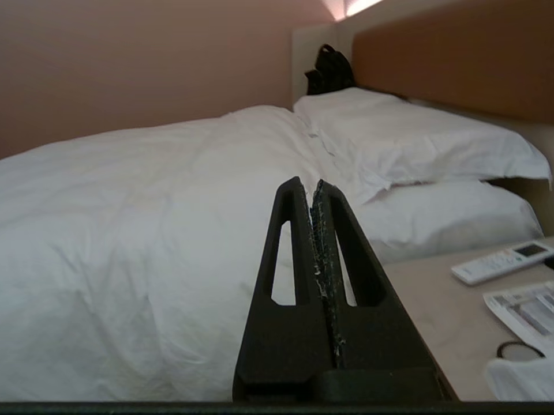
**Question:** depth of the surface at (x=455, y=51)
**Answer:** 1091 mm

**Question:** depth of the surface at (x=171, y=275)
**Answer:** 703 mm

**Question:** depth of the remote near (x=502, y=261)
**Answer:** 651 mm

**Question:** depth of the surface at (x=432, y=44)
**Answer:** 1224 mm

